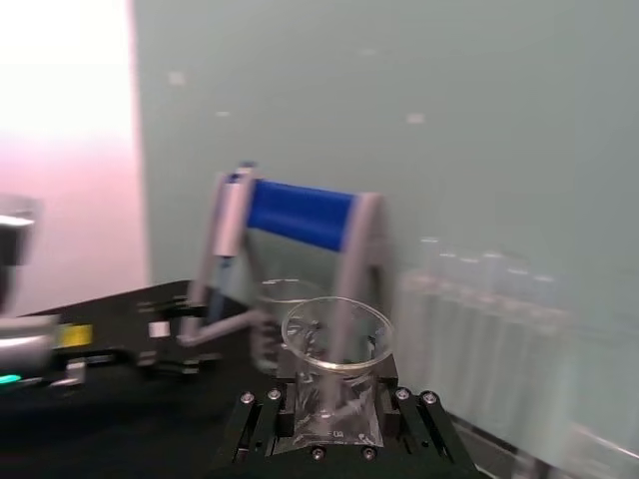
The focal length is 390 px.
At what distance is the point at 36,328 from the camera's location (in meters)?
0.351

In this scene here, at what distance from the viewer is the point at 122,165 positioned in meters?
0.976

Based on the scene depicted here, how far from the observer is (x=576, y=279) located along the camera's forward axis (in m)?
0.376

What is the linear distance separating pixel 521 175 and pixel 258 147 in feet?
1.414

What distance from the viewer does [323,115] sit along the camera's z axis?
567mm

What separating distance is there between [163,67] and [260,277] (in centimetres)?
53.2

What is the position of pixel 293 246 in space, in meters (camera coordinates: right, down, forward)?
(-0.041, 0.012, 0.668)

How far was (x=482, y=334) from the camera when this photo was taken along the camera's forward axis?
443 millimetres

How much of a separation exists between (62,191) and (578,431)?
1.039m

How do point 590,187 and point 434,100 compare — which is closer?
point 590,187

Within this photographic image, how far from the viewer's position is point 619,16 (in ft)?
1.069

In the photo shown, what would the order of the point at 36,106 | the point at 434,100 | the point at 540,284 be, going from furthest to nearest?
the point at 36,106 > the point at 434,100 > the point at 540,284

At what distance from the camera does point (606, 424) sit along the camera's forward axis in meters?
0.376

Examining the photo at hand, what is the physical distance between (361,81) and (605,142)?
287mm

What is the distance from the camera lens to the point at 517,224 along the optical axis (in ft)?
1.334

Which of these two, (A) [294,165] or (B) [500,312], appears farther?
(A) [294,165]

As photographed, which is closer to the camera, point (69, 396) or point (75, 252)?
point (69, 396)

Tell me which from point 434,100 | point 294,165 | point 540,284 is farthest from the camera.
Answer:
point 294,165

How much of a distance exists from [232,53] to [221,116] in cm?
11.3

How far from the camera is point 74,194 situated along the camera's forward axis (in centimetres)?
92.0

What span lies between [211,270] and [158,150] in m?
0.477

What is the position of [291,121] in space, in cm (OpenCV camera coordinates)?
(-4.1, -18.6, 61.6)

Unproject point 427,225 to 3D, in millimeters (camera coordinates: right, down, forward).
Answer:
(136, -18, 481)
